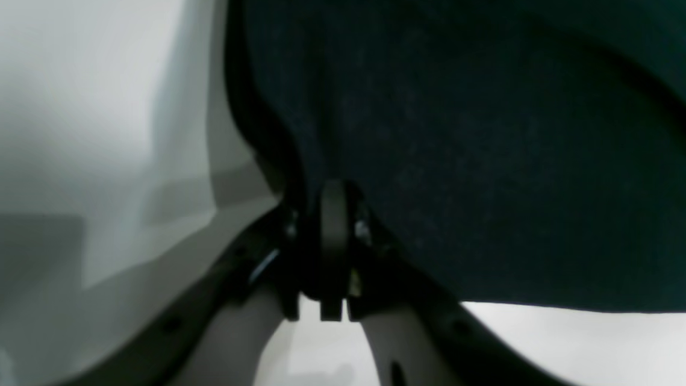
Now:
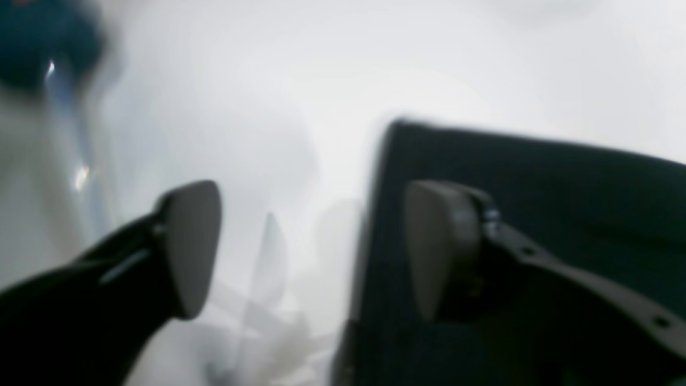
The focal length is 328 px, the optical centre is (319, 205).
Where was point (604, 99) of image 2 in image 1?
out of view
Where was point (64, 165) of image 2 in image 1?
out of view
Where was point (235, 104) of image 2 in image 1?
out of view
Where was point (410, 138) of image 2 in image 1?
out of view
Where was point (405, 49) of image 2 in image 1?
out of view
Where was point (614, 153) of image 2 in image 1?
out of view
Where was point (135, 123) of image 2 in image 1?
out of view
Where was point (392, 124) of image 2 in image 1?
out of view
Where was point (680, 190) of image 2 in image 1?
out of view
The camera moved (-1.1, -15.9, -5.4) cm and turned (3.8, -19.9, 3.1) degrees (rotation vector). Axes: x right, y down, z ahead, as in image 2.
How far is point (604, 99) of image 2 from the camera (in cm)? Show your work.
In image 1: out of view, so can't triangulate
Estimated depth ≈ 15.4 cm
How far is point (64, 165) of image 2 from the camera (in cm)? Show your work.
In image 1: out of view, so can't triangulate
Estimated depth ≈ 18.2 cm
